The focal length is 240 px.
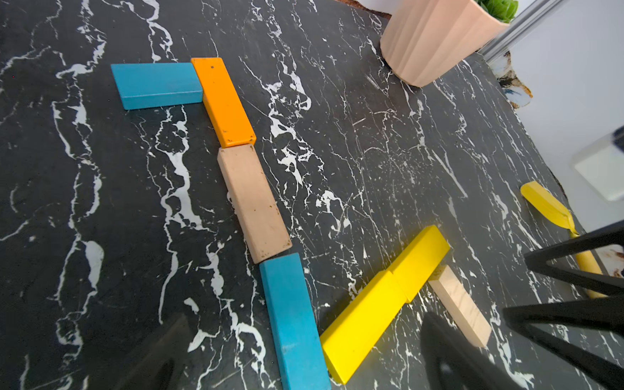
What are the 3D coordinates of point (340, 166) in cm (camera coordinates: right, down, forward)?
(3.0, -2.9, 26.0)

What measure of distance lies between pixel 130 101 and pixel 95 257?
0.11m

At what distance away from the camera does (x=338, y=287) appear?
0.21 meters

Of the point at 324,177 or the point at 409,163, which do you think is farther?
the point at 409,163

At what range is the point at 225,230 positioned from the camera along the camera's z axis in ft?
0.61

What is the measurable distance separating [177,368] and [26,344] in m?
0.11

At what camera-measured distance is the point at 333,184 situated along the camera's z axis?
0.25m

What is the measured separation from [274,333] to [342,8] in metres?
0.44

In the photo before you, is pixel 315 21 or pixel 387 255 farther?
pixel 315 21

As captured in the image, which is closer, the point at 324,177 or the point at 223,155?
the point at 223,155

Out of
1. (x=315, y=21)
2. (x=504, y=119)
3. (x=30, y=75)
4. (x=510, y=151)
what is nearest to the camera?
(x=30, y=75)

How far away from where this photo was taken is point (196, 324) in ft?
0.51

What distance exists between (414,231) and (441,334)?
20.1 cm

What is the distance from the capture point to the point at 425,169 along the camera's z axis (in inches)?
12.84

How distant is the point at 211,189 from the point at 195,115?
6.7cm

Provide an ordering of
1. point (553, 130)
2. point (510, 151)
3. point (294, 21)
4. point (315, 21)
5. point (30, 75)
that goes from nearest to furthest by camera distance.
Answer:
1. point (30, 75)
2. point (294, 21)
3. point (315, 21)
4. point (510, 151)
5. point (553, 130)

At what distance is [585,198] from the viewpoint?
516 millimetres

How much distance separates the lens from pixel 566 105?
1.727 ft

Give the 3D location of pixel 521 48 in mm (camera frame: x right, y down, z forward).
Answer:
(500, -329, 579)

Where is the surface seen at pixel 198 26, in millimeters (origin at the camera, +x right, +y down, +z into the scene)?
(-118, -164, 241)

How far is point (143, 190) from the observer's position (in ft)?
0.55

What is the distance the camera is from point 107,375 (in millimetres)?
62

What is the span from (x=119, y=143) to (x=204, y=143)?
58 mm
